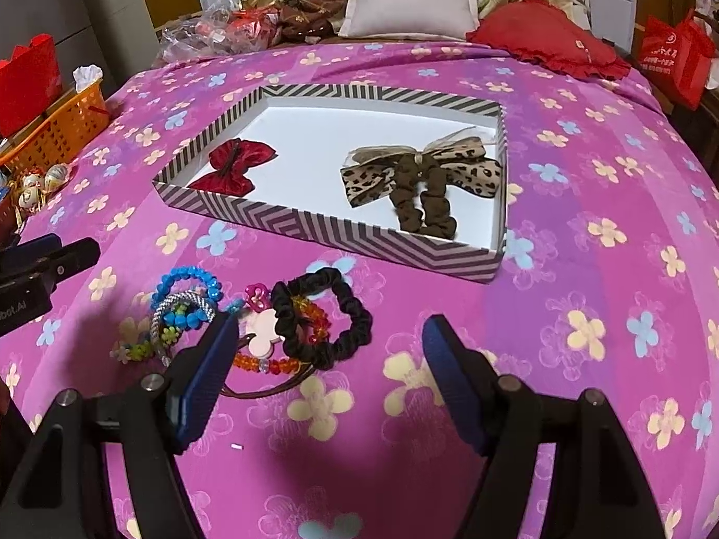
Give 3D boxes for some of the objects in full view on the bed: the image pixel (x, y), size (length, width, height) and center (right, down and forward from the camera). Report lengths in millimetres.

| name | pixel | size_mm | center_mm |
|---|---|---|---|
| black scrunchie | [323, 356] | [62, 55, 25] | [-24, 29, 198] |
| striped shallow box | [450, 258] | [327, 95, 30] | [-49, -66, 264] |

